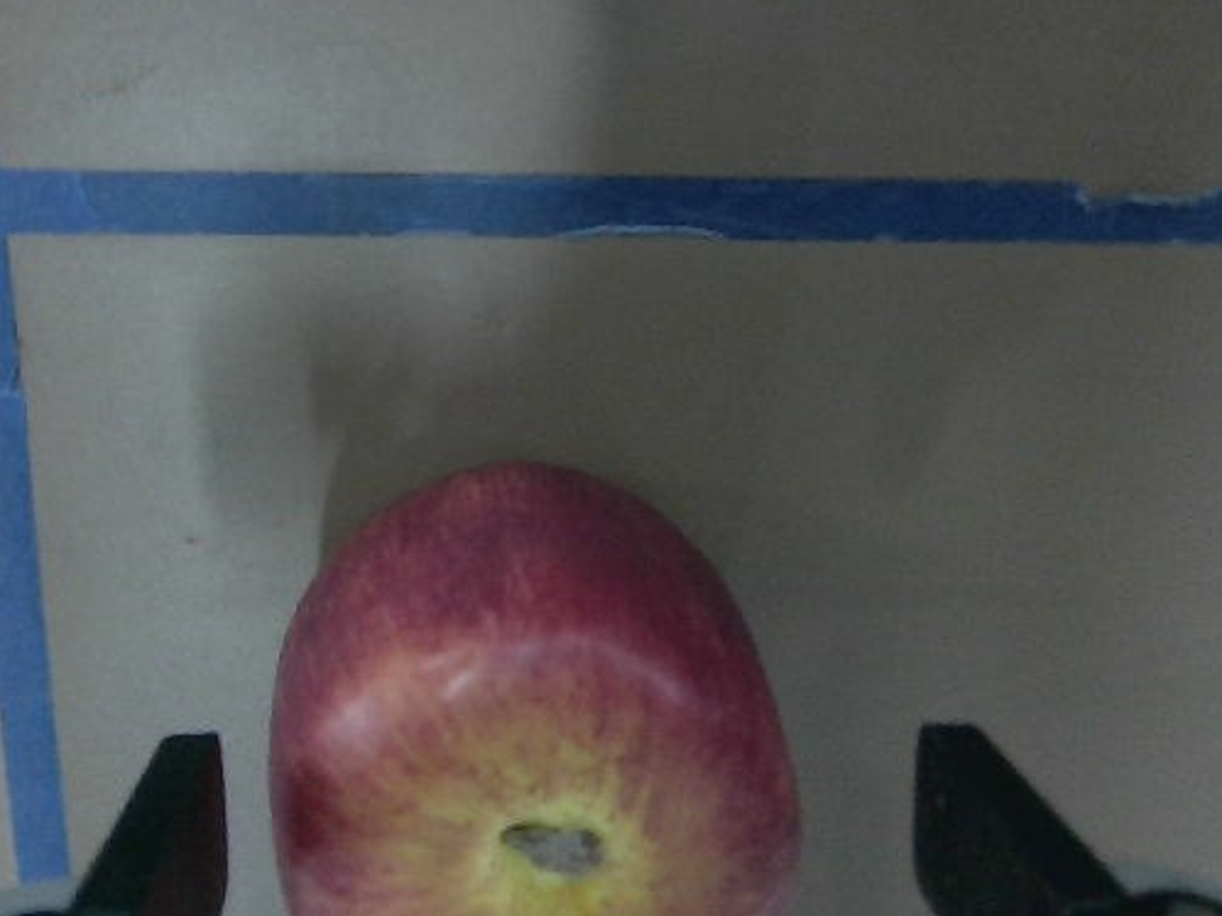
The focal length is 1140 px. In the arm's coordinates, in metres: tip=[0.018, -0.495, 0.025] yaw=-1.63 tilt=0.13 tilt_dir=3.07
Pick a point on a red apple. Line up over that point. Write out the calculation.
Red apple: pixel (530, 735)
Spot straight below the gripper: (562, 754)
Gap right in the picture ≈ -0.006 m
Gap up in the picture ≈ 0.017 m
Picture right, in the arm's axes = (cos(yaw), sin(yaw)) = (cos(-1.63), sin(-1.63)) = (-0.059, -0.998)
Picture up, in the arm's axes = (-sin(yaw), cos(yaw)) = (0.998, -0.059)
Move = gap right × picture right + gap up × picture up = -0.006 × (-0.059, -0.998) + 0.017 × (0.998, -0.059) = (0.017, 0.005) m
New position = tip + move = (0.018, -0.495) + (0.017, 0.005) = (0.035, -0.490) m
Length of the move = √(0.017² + 0.005²) = 0.018 m
Lined up already (within 0.02 m)? 0.018 < 0.02, so yes
